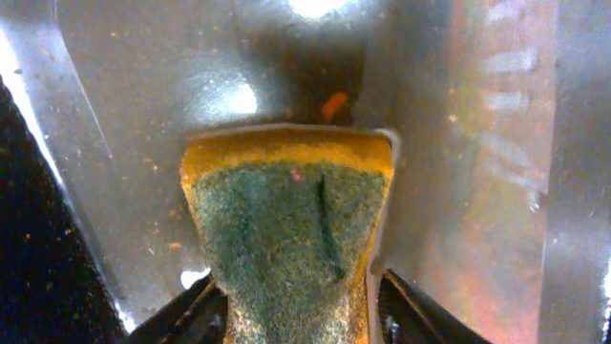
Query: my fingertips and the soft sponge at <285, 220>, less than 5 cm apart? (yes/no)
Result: Yes
